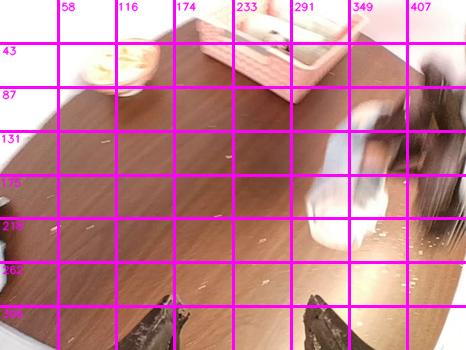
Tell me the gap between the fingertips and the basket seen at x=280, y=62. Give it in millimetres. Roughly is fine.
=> 302 millimeters
